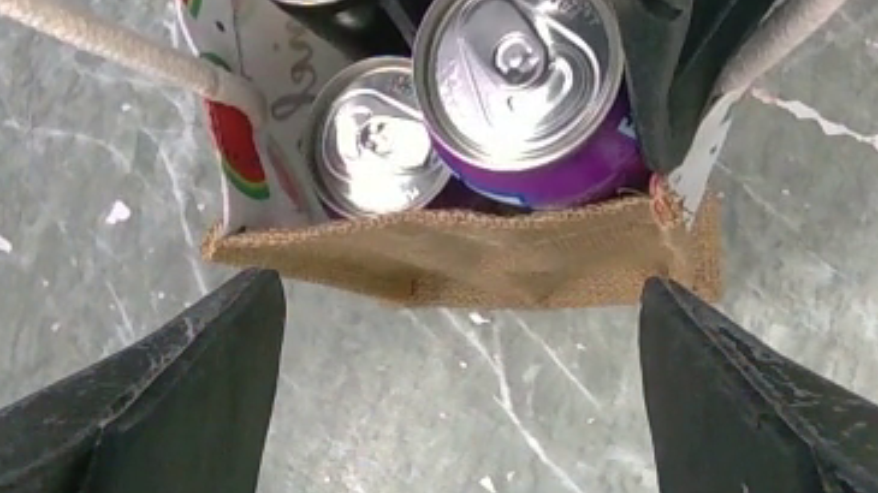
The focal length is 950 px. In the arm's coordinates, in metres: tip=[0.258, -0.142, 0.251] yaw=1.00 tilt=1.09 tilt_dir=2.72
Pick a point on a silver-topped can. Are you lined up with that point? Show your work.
Silver-topped can: at (371, 159)
Spot straight below the gripper: (652, 345)
Gap right in the image ≈ -0.073 m
Gap up in the image ≈ 0.054 m
Image right, in the arm's axes = (cos(yaw), sin(yaw)) = (cos(1.00), sin(1.00)) = (0.540, 0.841)
Image up, in the arm's axes = (-sin(yaw), cos(yaw)) = (-0.841, 0.540)
Move = gap right * image right + gap up * image up = -0.073 * (0.540, 0.841) + 0.054 * (-0.841, 0.540) = (-0.085, -0.032) m
New position = tip + move = (0.258, -0.142) + (-0.085, -0.032) = (0.173, -0.174) m
Length of the move = sqrt((-0.085)^2 + (-0.032)^2) = 0.091 m
Lined up (within 0.02 m)? 0.091 >= 0.02, so no
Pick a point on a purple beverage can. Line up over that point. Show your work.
Purple beverage can: at (515, 58)
Spot straight below the gripper: (652, 345)
Gap right in the image ≈ -0.010 m
Gap up in the image ≈ 0.061 m
Image right, in the arm's axes = (cos(yaw), sin(yaw)) = (cos(1.00), sin(1.00)) = (0.540, 0.841)
Image up, in the arm's axes = (-sin(yaw), cos(yaw)) = (-0.841, 0.540)
Move = gap right * image right + gap up * image up = -0.010 * (0.540, 0.841) + 0.061 * (-0.841, 0.540) = (-0.057, 0.025) m
New position = tip + move = (0.258, -0.142) + (-0.057, 0.025) = (0.201, -0.117) m
Length of the move = sqrt((-0.057)^2 + 0.025^2) = 0.062 m
Lined up already (within 0.02 m)? 0.062 >= 0.02, so no
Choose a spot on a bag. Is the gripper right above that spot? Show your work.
Bag: at (576, 258)
Spot straight below the gripper: (652, 345)
Gap right in the image ≈ -0.014 m
Gap up in the image ≈ 0.025 m
Image right, in the arm's axes = (cos(yaw), sin(yaw)) = (cos(1.00), sin(1.00)) = (0.540, 0.841)
Image up, in the arm's axes = (-sin(yaw), cos(yaw)) = (-0.841, 0.540)
Move = gap right * image right + gap up * image up = -0.014 * (0.540, 0.841) + 0.025 * (-0.841, 0.540) = (-0.029, 0.002) m
New position = tip + move = (0.258, -0.142) + (-0.029, 0.002) = (0.229, -0.140) m
Length of the move = sqrt((-0.029)^2 + 0.002^2) = 0.029 m
Lined up (within 0.02 m)? 0.029 >= 0.02, so no
